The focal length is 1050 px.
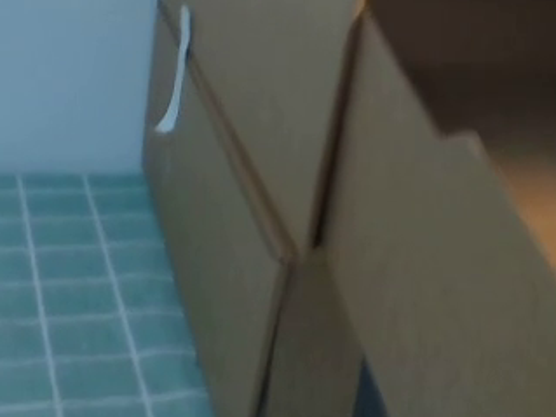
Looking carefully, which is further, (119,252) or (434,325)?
(119,252)

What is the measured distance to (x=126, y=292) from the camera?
2.170 feet

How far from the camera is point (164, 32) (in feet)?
2.28

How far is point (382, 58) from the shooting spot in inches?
15.19

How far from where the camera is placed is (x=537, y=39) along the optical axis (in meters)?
0.64

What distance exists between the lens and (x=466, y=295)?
34.4 centimetres

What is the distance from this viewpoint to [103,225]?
0.72m

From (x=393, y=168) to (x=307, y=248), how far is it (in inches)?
3.28

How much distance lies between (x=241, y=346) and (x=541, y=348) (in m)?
0.23

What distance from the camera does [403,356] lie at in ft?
1.28

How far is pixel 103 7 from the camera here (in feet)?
2.33

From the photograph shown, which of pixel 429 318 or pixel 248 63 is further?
pixel 248 63

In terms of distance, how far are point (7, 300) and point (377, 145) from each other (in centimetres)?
32.0

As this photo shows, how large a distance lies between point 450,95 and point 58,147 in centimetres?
30.1

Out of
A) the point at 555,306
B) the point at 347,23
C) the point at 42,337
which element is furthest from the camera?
the point at 42,337

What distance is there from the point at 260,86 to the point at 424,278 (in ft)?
0.55

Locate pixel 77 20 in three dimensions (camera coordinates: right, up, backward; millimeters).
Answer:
(-136, 128, -711)

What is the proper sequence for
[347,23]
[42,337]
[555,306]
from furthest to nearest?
[42,337], [347,23], [555,306]

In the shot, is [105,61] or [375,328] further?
[105,61]

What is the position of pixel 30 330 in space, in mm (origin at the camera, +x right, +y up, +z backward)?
(-142, -70, -616)

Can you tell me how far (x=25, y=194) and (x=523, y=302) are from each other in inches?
19.73

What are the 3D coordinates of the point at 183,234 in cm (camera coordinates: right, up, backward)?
(-5.7, -1.6, -63.8)

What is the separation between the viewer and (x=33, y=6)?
0.70 metres
